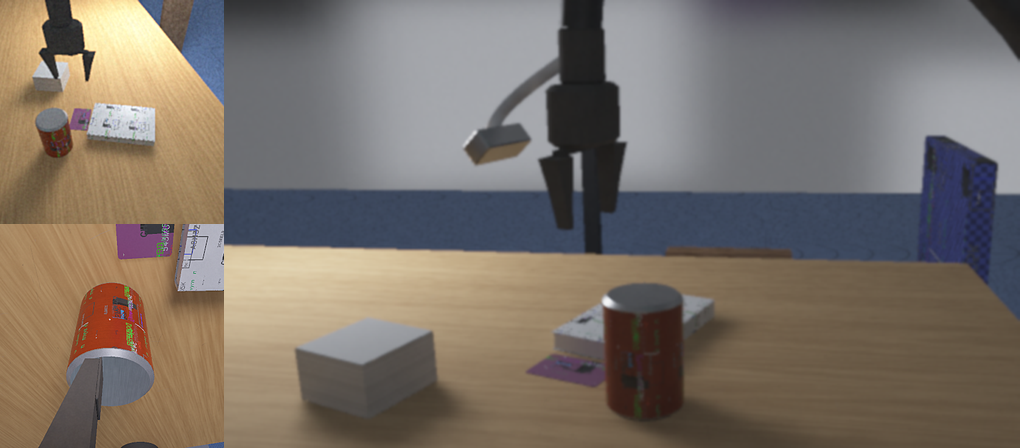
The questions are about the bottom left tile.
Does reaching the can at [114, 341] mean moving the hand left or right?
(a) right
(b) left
b

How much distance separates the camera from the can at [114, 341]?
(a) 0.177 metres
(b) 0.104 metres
a

